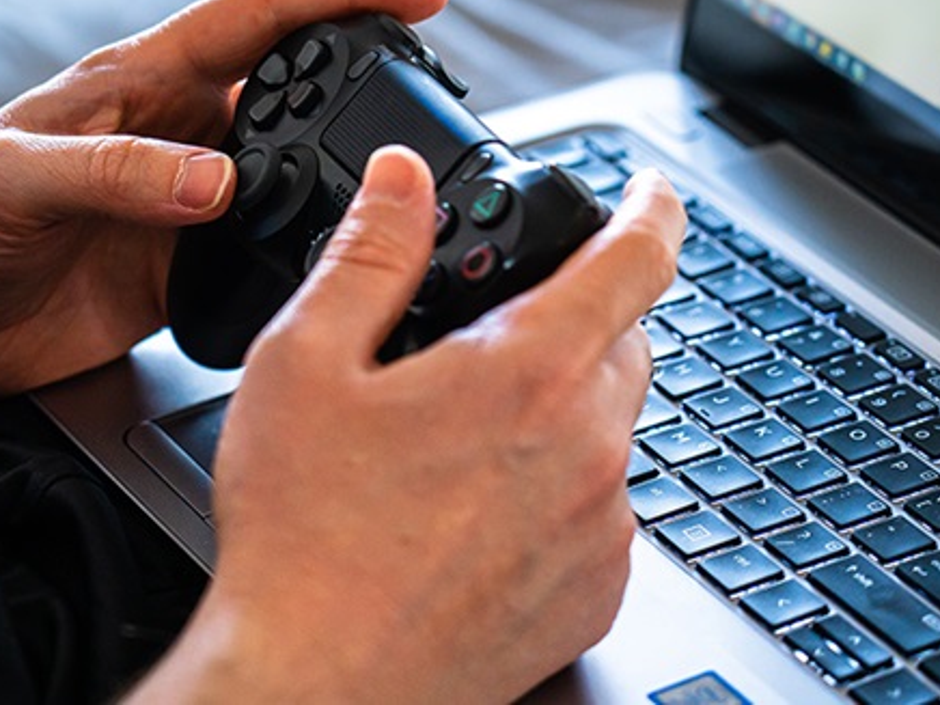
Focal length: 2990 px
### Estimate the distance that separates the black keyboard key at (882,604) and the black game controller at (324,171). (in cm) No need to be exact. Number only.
21

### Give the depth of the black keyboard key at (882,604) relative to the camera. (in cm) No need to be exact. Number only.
87

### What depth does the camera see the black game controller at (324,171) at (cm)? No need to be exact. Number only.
88

